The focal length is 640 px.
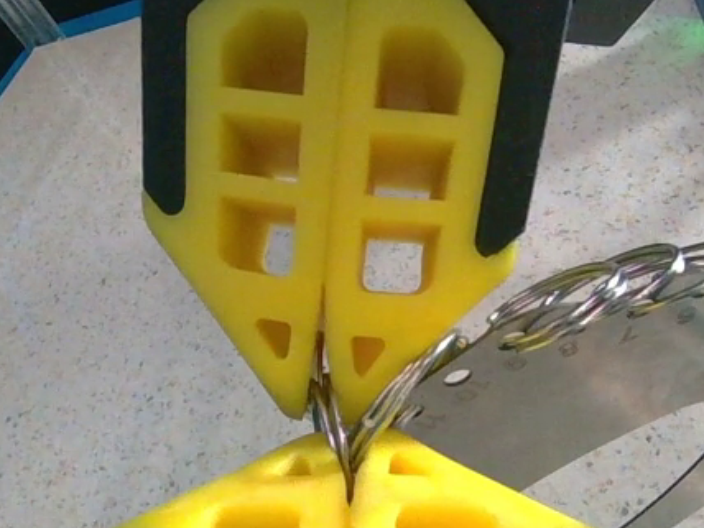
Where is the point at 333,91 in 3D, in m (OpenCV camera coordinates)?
(-0.002, -0.021, 0.078)

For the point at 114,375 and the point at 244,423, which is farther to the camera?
the point at 114,375

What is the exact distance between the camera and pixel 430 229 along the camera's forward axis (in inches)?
3.31

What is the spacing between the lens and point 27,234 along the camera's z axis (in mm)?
528

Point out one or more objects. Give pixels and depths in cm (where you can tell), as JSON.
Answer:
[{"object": "rings", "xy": [658, 277]}, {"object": "flat silver crescent plate", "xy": [589, 410], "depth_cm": 12.5}]

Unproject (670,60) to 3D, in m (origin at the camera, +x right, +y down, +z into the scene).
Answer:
(0.202, -0.129, 0.401)

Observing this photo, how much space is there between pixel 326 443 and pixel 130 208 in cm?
45.3

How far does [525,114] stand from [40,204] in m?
0.557

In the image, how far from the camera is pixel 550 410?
122 millimetres

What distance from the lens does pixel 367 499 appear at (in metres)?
0.072

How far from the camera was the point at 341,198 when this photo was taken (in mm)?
82

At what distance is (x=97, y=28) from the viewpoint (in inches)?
30.11

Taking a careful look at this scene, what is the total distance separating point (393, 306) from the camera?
0.282ft

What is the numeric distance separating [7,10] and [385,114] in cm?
88.4

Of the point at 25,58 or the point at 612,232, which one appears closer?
the point at 612,232

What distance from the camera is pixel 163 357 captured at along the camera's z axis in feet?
1.291

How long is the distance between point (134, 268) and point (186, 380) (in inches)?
4.61

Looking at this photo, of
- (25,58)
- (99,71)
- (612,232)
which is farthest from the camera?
(25,58)
